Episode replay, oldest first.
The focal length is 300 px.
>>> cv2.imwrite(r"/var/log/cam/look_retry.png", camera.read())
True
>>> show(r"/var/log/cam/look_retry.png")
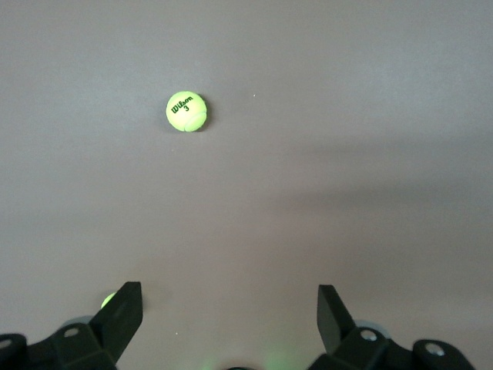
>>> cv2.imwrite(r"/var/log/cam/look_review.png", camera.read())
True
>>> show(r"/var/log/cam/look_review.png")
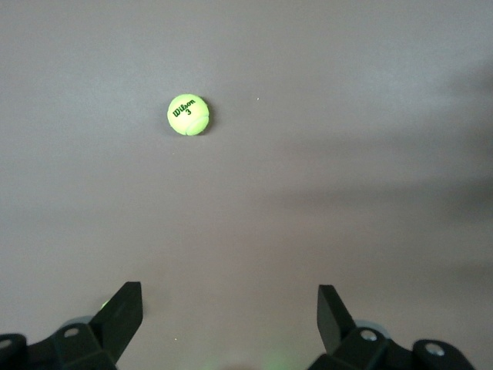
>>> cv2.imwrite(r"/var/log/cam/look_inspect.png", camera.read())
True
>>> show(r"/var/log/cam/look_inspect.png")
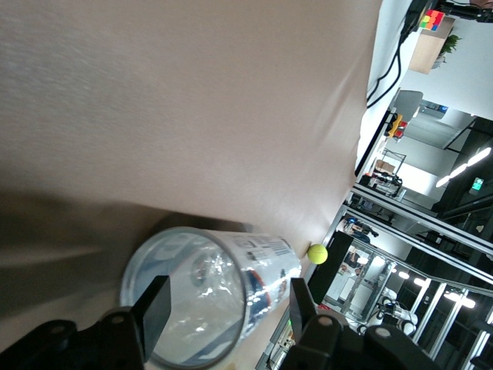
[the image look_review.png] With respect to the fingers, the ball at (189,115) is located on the left.
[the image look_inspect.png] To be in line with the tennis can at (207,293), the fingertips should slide 1.7 centimetres left.
